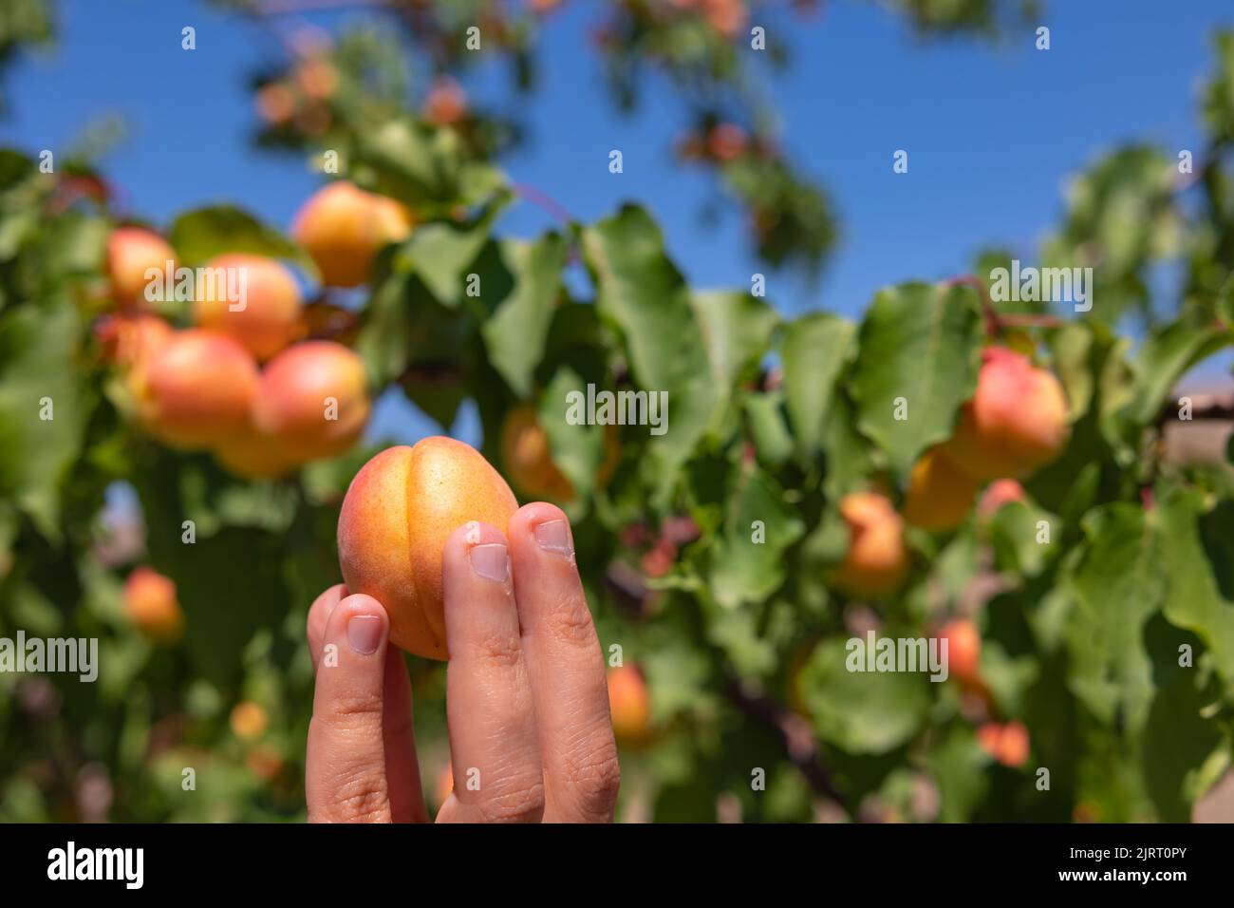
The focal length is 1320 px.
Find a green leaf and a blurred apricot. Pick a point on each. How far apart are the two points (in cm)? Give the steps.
Green leaf: at (653, 331), depth ≈ 45.3 cm
Blurred apricot: at (348, 231), depth ≈ 51.1 cm
Gap in the image plane ≈ 12.4 cm
Depth gap = 51.1 − 45.3 = 5.8 cm
Straight-line distance = √(gap in the image plane² + depth gap²) = √(12.4² + 5.8²) = 13.7 cm
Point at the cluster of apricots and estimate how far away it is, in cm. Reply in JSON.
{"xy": [251, 342], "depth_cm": 50.7}
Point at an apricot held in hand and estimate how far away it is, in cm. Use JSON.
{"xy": [415, 530], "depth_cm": 30.3}
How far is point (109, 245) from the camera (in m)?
0.535
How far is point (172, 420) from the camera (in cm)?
48.9
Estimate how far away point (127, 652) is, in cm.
71.1
